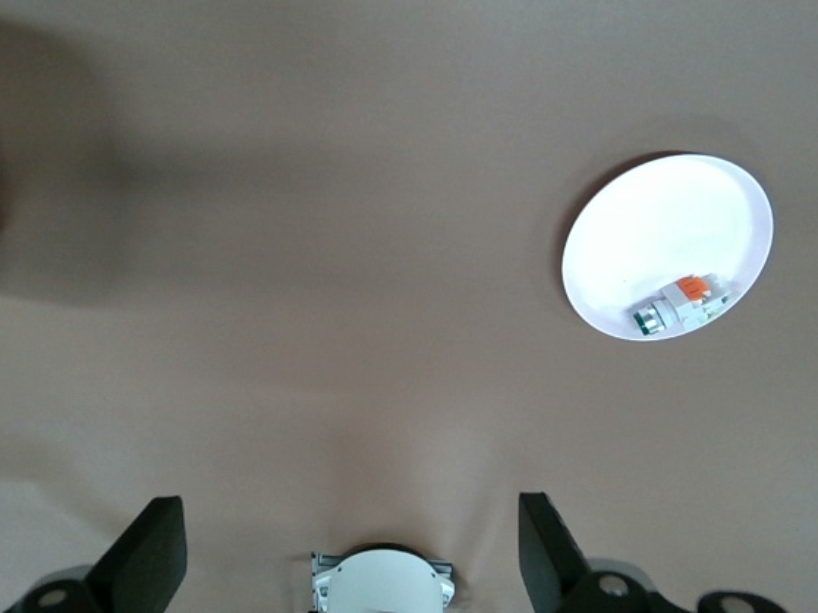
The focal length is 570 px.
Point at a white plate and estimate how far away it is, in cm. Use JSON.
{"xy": [676, 216], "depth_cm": 50.6}
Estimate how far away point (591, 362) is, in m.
0.593
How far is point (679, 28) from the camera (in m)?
0.434
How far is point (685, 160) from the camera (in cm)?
47.7
